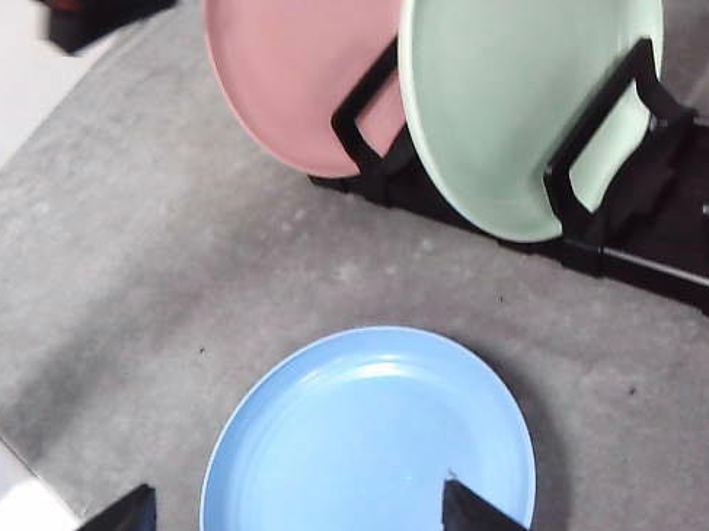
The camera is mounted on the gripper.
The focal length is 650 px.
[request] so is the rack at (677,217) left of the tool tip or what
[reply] No.
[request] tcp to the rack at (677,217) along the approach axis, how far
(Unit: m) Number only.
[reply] 0.278
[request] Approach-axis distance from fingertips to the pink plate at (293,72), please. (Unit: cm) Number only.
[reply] 41.8
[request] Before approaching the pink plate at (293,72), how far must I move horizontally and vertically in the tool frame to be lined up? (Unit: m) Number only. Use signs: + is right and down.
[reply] (-0.002, -0.086)
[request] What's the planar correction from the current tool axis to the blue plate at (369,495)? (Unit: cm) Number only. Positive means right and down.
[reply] (4.2, 14.6)
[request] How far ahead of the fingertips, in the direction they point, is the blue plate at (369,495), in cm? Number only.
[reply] 22.0
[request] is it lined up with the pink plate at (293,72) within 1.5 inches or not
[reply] No.
